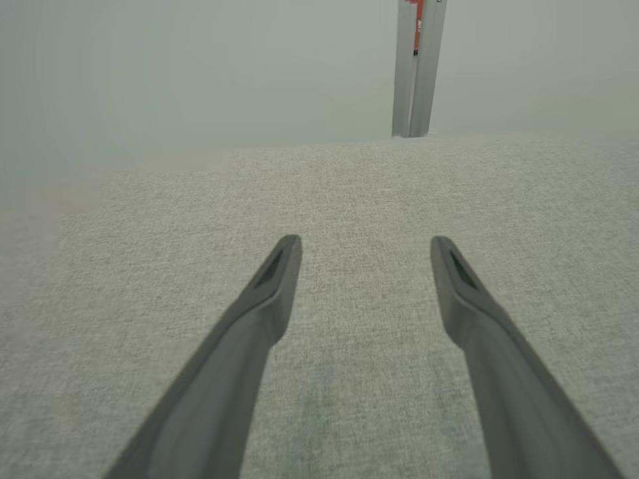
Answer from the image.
### I want to know how far the wall seen at (x=130, y=66) is from the camera. (in inches) Reply in plain English.
I'd estimate 21.3 in.

### What's the depth of the point at (x=40, y=388) in this frame? (in inches) Reply in plain English.
5.9 in or so.

### Depth to the upright post seen at (x=424, y=66), please. (in inches) Reply in plain English.
The depth is 21.7 in.

### Give me the depth of the point at (x=202, y=57). (in inches) Reply in plain English.
I'd say 21.1 in.

### Give the depth of the point at (x=8, y=436) relative to the camera. (in inches) Reply in plain English.
I'd say 5.3 in.

### depth from camera for the point at (x=540, y=92)
(in inches) Reply in plain English.
I'd say 22.6 in.

### How far is the point at (x=8, y=436) to the upright post seen at (x=424, y=66)? (in inches) Reply in plain English.
Just about 25.6 in.

### So how far away from us is the point at (x=539, y=117) in this picture? (in inches) Reply in plain English.
24.0 in or so.

